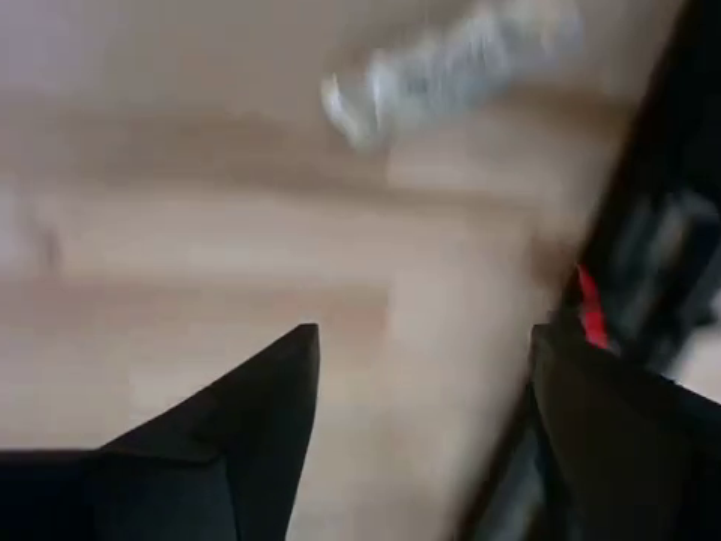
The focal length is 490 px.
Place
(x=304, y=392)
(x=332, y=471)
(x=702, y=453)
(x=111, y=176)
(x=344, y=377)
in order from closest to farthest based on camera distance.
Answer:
(x=702, y=453), (x=304, y=392), (x=111, y=176), (x=344, y=377), (x=332, y=471)

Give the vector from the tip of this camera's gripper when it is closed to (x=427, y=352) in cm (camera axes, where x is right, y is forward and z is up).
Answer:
(1.5, 12.9, -2.2)

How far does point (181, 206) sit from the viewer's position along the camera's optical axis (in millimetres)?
176

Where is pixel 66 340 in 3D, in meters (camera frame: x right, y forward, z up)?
(-0.115, 0.198, -0.027)

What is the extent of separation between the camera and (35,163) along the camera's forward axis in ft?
0.526

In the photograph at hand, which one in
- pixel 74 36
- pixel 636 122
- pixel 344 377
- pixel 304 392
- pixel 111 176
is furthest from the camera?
pixel 344 377

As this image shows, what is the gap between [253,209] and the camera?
0.595ft

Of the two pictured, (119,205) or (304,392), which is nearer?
(304,392)

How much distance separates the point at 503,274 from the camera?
219 millimetres

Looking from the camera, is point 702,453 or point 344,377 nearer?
point 702,453

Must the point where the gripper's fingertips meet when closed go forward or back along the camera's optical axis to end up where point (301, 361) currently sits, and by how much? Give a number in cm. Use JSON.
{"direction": "back", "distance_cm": 2.2}

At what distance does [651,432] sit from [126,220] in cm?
16.9

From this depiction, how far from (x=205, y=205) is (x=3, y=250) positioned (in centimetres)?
6.9

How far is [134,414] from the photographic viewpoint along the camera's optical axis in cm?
22.5

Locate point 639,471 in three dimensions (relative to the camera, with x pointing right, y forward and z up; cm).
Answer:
(4.0, 6.8, -2.9)

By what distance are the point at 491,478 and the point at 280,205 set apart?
22.6 centimetres

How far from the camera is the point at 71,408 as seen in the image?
0.713 feet

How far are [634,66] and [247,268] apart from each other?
166 mm

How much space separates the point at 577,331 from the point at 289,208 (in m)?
0.145

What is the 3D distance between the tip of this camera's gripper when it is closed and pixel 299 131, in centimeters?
9.7

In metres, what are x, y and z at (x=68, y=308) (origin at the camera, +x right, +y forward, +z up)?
(-0.110, 0.190, -0.014)

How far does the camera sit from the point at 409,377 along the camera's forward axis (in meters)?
0.245

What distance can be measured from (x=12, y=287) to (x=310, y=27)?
0.457 ft

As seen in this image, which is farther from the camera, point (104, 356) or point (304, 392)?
point (104, 356)

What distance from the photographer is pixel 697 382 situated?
286 mm

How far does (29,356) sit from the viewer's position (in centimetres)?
19.9

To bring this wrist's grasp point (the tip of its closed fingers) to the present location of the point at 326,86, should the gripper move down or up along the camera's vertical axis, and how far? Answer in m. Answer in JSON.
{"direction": "up", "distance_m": 0.079}
